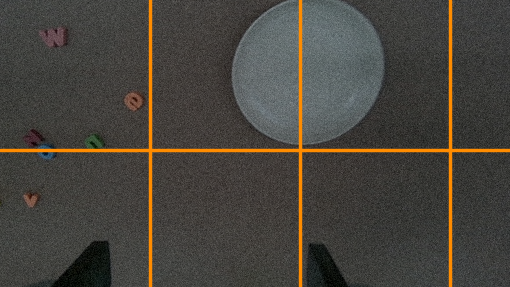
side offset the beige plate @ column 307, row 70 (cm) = 11.5 right
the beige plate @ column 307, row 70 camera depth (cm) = 46.1
